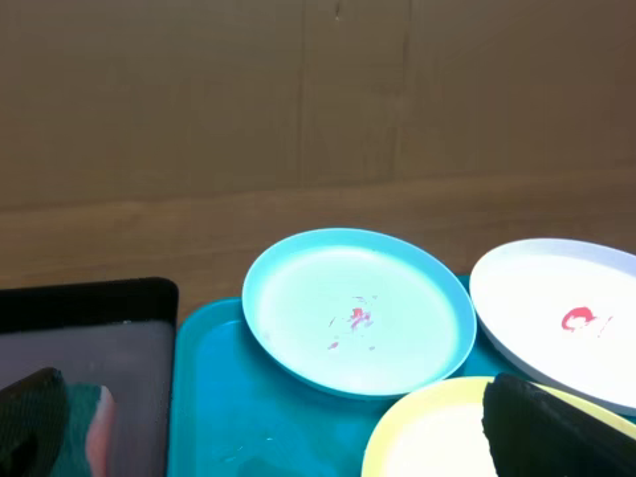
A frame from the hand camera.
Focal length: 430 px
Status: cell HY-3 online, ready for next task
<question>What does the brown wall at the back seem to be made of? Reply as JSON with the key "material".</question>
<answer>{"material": "cardboard"}</answer>
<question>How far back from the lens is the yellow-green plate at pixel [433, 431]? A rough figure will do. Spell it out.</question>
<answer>Twenty-seven centimetres.</answer>
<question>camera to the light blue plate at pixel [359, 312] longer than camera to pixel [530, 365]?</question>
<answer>Yes.</answer>
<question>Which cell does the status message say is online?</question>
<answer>The cell that is online is HY-3.</answer>
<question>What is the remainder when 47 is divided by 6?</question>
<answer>5</answer>
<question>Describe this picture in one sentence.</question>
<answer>Three plates with light blue, white and yellow colouring sit at a blue tray, next to a dark tray, with a brown wall behind them and dark gripper fingers at the bottom.</answer>
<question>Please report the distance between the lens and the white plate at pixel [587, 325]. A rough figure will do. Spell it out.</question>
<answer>Thirty-seven centimetres.</answer>
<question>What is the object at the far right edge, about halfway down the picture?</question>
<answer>a white plate</answer>
